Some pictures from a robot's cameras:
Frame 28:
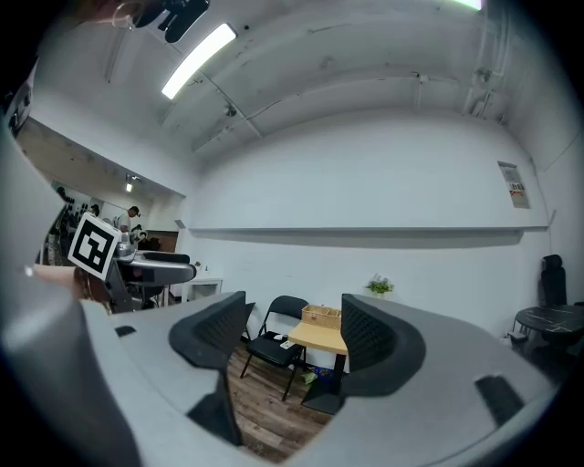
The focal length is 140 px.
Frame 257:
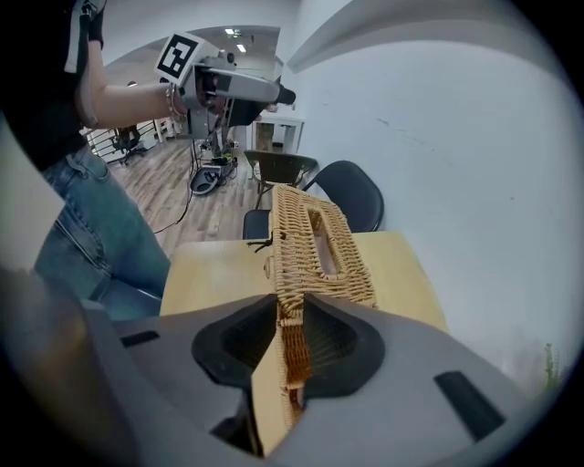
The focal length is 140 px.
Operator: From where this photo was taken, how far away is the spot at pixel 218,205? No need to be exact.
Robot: 4 feet
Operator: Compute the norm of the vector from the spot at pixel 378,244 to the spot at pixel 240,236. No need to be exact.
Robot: 3 feet
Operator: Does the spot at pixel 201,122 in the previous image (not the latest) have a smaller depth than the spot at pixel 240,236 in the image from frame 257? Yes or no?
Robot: no
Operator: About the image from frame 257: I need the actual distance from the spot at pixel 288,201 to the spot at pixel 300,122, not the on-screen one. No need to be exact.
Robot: 5 feet
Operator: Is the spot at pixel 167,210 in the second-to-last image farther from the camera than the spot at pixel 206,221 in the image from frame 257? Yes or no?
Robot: yes
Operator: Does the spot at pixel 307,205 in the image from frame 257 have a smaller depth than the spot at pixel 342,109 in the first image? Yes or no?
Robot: yes
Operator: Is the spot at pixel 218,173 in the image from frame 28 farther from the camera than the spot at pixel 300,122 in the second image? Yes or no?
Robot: yes
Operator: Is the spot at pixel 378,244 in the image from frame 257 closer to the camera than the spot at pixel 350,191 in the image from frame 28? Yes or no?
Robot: yes
